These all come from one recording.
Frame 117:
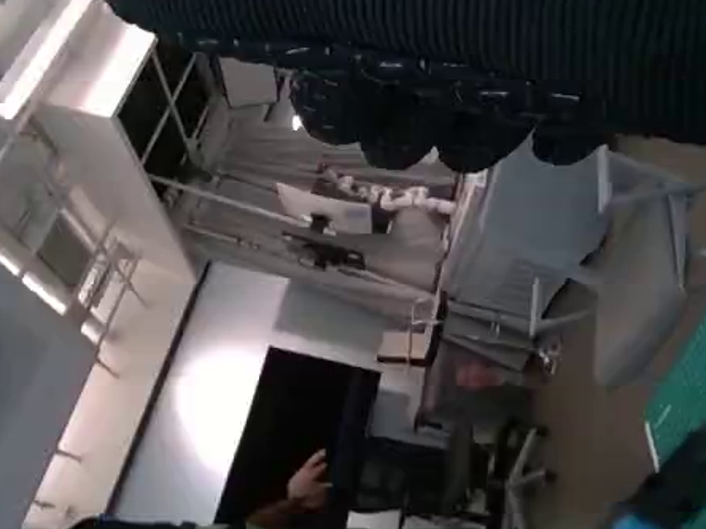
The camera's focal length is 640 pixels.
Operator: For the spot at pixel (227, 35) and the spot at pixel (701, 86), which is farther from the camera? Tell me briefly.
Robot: the spot at pixel (227, 35)
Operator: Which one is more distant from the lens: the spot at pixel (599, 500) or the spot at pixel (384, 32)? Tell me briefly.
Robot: The spot at pixel (599, 500), I'd say.
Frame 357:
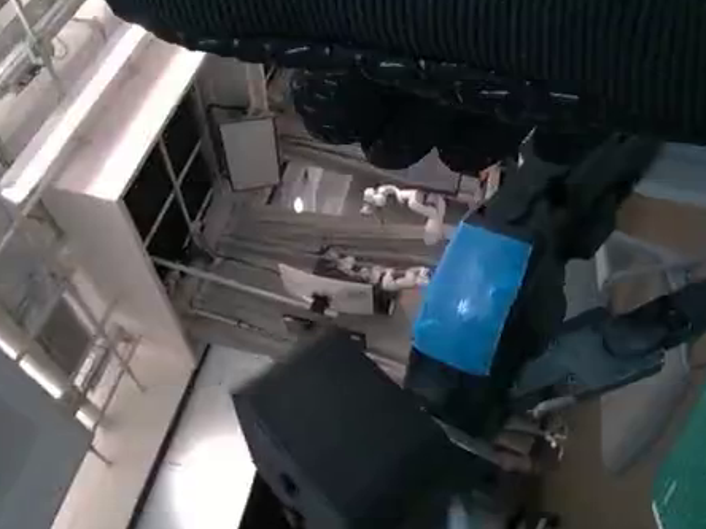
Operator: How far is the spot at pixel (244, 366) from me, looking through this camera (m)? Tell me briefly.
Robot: I'd say 3.775 m.
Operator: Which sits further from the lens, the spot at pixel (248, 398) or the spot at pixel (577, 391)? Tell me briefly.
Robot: The spot at pixel (577, 391), by depth.
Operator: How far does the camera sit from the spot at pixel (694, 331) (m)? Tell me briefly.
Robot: Approximately 0.219 m.
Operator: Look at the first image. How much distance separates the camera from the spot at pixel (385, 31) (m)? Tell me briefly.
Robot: Around 0.074 m.
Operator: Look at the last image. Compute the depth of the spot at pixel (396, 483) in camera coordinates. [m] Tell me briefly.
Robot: The camera is 0.146 m from the spot at pixel (396, 483).
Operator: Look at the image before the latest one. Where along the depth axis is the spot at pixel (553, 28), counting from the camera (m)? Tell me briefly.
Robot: Close to 0.065 m.
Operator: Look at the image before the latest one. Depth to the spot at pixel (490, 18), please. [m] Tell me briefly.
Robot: Looks like 0.068 m.
